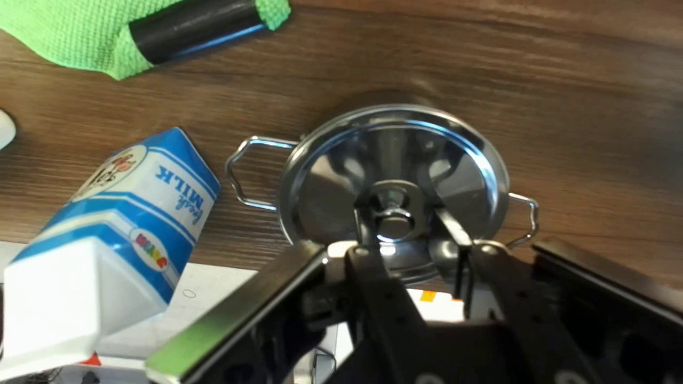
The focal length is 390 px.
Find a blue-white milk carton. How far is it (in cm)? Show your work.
Location: (144, 213)
Edge pixels: (52, 218), (155, 315)
Apparent span = √((155 − 52)² + (315 − 218)²) = 141 px
Actual span ≈ 5.4 cm
Distance from the camera = focal length × actual span / apparent span = 390 × 5.4 / 141 = 14.9 cm
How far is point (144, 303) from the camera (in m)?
0.137
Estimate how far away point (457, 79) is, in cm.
17.9
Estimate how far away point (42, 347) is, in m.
0.116
